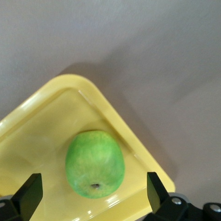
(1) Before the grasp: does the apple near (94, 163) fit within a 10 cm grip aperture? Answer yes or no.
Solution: Yes
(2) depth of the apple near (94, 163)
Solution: ~199 mm
